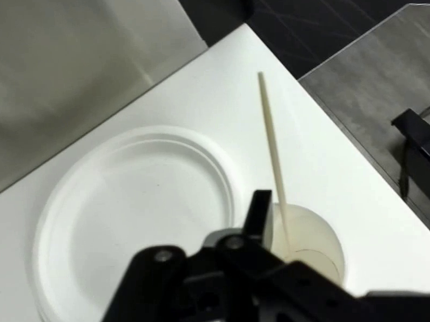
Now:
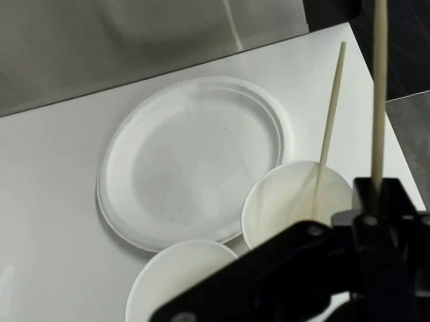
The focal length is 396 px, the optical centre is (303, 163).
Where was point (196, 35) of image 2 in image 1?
[84, 94]
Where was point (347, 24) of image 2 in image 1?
[244, 25]
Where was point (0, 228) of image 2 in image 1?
out of view
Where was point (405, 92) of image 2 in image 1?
[320, 59]
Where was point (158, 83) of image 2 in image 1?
[63, 160]
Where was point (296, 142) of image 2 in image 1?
[240, 170]
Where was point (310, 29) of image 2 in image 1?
[208, 44]
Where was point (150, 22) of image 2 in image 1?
[25, 100]
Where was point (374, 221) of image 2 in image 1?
on the gripper
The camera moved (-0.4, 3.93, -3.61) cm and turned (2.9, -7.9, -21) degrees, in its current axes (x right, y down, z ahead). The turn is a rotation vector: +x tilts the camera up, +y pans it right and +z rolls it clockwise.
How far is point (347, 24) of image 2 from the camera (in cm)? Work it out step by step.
Match in image 1: (244, 25)
Lens distortion: small
Without the rotation = (244, 25) rotated by (-2.9, 7.9, 21) degrees = (347, 45)
Disparity in y = 45 − 24 = 21 px
Pixels from centre = 45 − 163 = -118 px
Depth = (focal length × move down − pixels from centre × move ahead) ÷ disparity = (396 × 3.93 − (-118) × (-3.61)) ÷ 21 = (1556.28 − 425.98) ÷ 21 = 1130.3 ÷ 21 = 53.8 cm
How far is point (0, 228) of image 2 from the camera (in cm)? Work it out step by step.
Match in image 1: out of view, so can't triangulate
Depth by eye ≈ 45.5 cm
